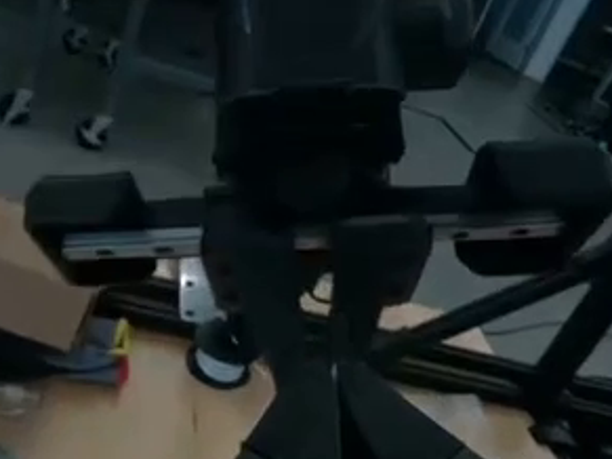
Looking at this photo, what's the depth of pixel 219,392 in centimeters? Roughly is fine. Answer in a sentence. The depth is 64 cm.
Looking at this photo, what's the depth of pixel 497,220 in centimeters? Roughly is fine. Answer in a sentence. The depth is 23 cm.
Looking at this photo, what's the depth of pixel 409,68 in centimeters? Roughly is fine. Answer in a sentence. The depth is 18 cm.
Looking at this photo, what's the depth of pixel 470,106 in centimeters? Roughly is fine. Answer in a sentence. The depth is 557 cm.
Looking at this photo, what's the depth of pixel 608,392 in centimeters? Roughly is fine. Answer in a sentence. The depth is 90 cm.
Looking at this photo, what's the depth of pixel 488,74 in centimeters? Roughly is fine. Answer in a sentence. The depth is 623 cm.
